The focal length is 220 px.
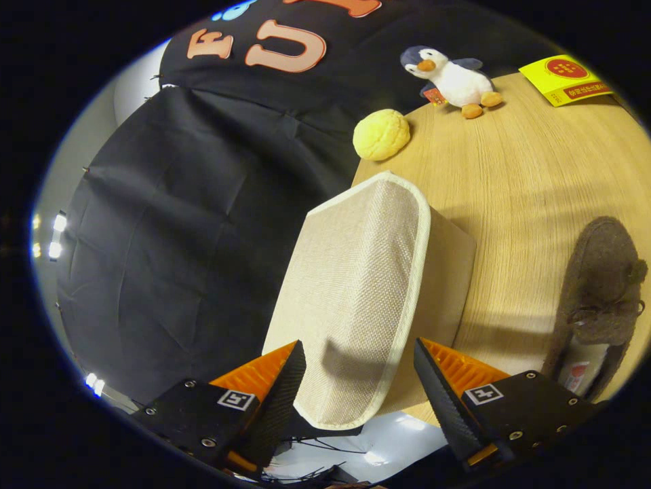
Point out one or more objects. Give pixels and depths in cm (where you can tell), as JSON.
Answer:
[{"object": "wooden table", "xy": [524, 177], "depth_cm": 20.5}, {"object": "grey-brown slip-on shoe", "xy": [600, 291]}, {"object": "storage box", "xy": [449, 272], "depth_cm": 20.8}, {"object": "yellow bun-shaped toy", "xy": [380, 134], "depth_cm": 46.3}, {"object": "yellow packet", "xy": [565, 79]}, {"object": "plush penguin", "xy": [453, 79]}]

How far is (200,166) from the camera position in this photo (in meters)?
0.823

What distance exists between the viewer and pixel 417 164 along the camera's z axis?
437 millimetres

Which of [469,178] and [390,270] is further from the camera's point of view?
[469,178]

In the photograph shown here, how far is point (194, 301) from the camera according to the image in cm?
77.1

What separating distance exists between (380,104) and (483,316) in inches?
35.04

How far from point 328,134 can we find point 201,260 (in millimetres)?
842

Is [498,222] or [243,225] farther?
[243,225]

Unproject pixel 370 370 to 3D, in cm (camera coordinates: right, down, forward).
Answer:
(2.9, 10.2, 13.2)

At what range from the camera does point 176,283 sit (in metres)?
0.749

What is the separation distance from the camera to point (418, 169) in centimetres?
42.7

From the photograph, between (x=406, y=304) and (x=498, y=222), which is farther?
(x=498, y=222)

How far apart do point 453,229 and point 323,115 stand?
933 mm

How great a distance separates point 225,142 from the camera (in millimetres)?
848

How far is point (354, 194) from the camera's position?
21.8cm

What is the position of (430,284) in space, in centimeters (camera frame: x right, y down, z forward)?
(9.7, 4.3, 18.8)

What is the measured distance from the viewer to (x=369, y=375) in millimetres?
130

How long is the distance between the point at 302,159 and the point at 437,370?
1063 mm
